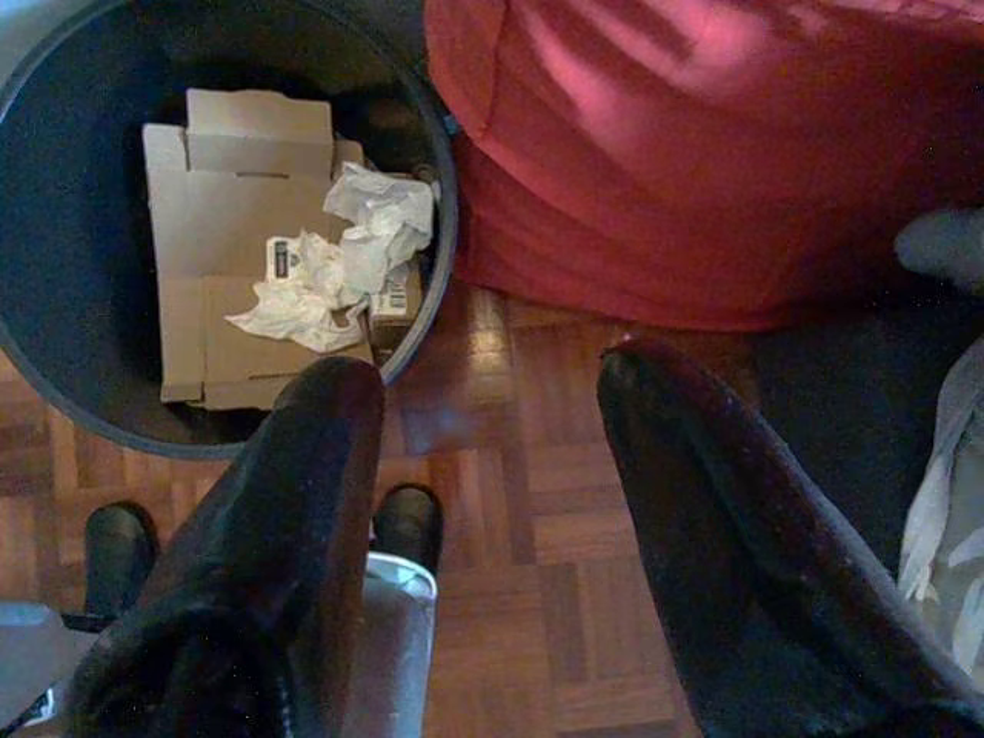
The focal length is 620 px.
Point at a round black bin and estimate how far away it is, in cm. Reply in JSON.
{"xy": [80, 329], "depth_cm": 42.1}
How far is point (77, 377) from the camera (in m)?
0.394
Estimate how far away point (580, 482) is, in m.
0.644
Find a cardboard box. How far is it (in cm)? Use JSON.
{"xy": [240, 177], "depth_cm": 47.7}
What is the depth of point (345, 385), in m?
0.086
